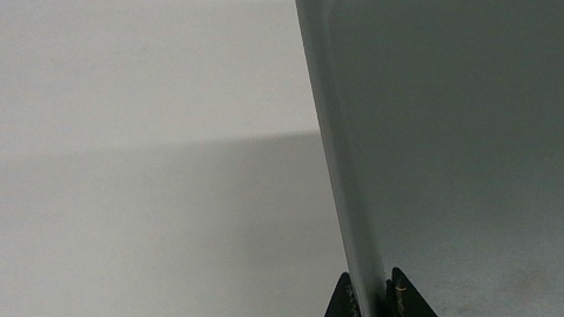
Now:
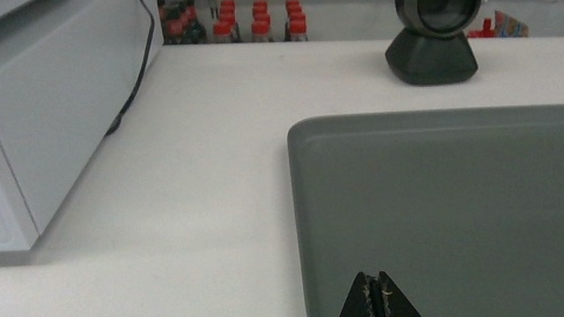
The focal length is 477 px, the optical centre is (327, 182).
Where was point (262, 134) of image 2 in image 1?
[42, 33]
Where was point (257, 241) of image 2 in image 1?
[2, 236]
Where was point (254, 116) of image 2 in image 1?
[34, 1]
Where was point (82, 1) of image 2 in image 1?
out of view
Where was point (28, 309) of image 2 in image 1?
out of view
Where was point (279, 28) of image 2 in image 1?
out of view
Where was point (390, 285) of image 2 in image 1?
on the gripper
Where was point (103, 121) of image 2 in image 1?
out of view
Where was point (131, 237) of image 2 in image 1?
out of view
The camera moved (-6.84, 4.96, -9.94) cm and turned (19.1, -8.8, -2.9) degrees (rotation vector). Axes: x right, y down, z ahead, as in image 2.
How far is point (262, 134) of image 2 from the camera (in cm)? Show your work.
In image 1: (42, 33)
Lens distortion: small
Corrected for the turn = (42, 33) rotated by (-19.1, 8.8, 2.9) degrees = (148, 191)
Shift in x = 148 - 262 = -114 px
Pixels from centre = 148 - 327 = -179 px
Depth = (focal length * move right - pixels from centre * move ahead) / shift = (477 * (-6.84) - (-179) * (-9.94)) / (-114) = (-3262.68 - 1779.26) / (-114) = -5041.94 / (-114) = 44.2 cm
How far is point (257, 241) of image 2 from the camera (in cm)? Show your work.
In image 1: (2, 236)
Lens distortion: small
Corrected for the turn = (2, 236) rotated by (-19.1, 8.8, 2.9) degrees = (71, 381)
Shift in x = 71 - 257 = -186 px
Pixels from centre = 71 - 327 = -256 px
Depth = (focal length * move right - pixels from centre * move ahead) / shift = (477 * (-6.84) - (-256) * (-9.94)) / (-186) = (-3262.68 - 2544.64) / (-186) = -5807.32 / (-186) = 31.2 cm
